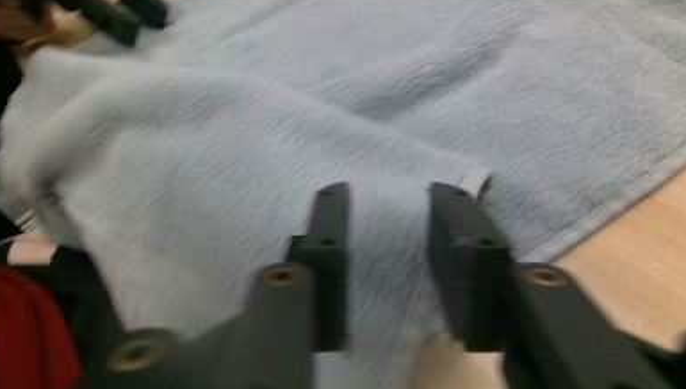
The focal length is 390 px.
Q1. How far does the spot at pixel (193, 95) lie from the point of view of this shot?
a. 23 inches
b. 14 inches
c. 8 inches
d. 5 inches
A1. c

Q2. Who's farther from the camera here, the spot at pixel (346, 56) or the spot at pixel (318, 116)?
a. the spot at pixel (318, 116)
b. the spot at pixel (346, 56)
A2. b

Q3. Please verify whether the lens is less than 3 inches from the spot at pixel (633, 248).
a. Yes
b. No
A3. b

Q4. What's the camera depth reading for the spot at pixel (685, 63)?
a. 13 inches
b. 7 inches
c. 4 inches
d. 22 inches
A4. b

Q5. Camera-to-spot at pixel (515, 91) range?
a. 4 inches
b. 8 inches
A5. b

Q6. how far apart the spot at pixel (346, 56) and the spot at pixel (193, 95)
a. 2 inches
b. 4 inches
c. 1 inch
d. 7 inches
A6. b

